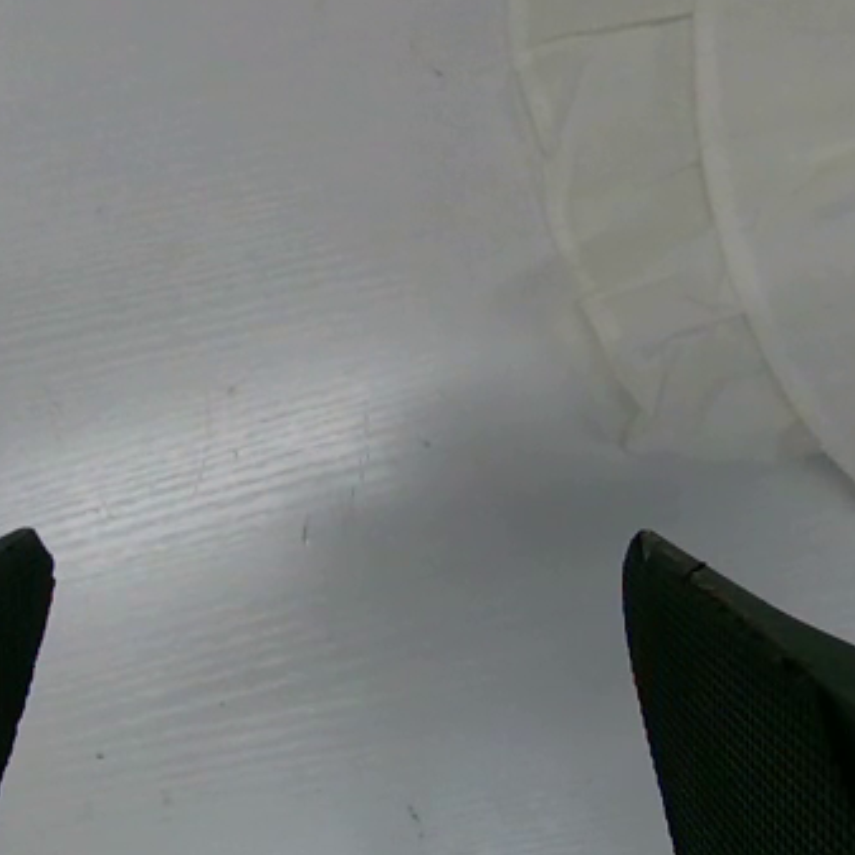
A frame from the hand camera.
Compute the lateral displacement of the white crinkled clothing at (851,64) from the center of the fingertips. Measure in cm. Right by 16.6 centimetres.
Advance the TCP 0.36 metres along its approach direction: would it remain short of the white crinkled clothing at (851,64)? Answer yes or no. No.
